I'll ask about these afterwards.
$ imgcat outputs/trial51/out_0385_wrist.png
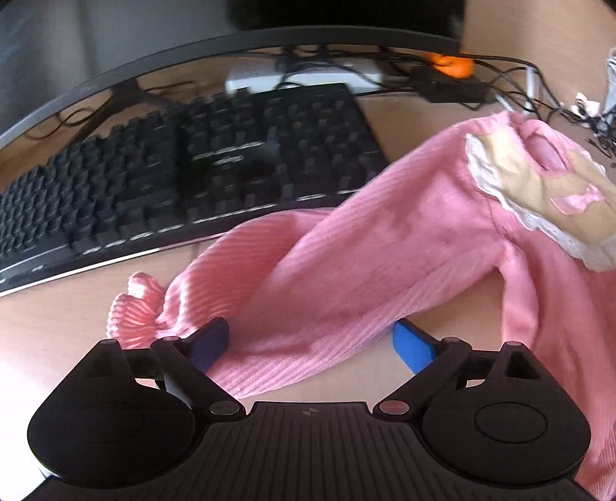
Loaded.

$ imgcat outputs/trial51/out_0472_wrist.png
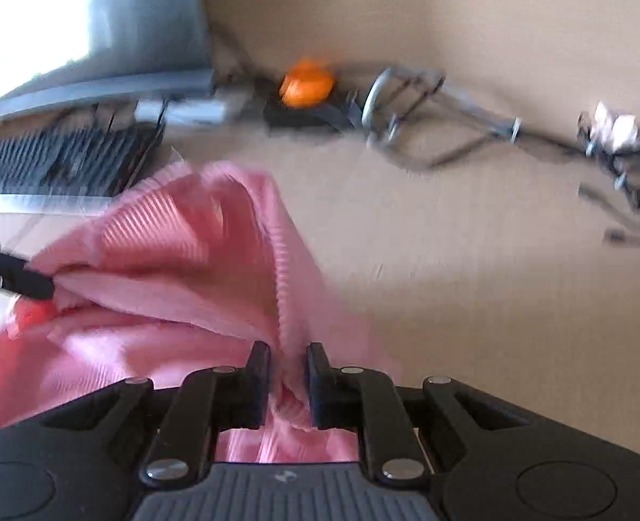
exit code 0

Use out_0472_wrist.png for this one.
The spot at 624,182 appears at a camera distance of 0.301 meters.
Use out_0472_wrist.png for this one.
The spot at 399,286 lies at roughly 0.269 meters from the camera.
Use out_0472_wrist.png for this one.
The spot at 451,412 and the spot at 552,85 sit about 0.402 meters from each other.
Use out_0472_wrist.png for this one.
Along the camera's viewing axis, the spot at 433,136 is 0.378 meters out.
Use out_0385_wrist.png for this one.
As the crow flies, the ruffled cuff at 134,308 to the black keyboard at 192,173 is 0.097 meters.
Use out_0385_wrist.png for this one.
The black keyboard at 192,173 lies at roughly 0.180 meters from the camera.
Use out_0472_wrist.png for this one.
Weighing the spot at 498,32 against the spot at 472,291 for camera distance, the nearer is the spot at 472,291.
